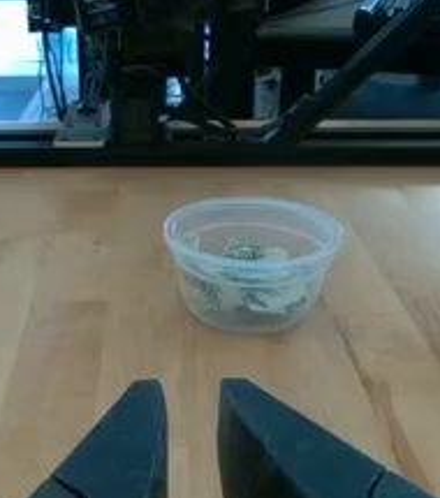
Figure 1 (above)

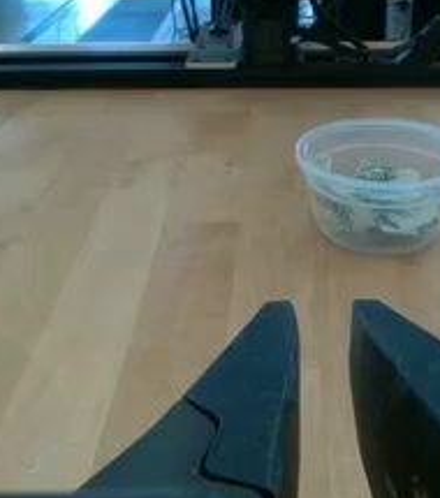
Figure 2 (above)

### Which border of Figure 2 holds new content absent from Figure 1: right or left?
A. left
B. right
A

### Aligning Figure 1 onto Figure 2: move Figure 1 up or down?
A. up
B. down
A

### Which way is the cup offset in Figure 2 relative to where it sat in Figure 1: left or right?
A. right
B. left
A

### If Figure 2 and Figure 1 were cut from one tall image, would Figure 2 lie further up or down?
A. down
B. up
A

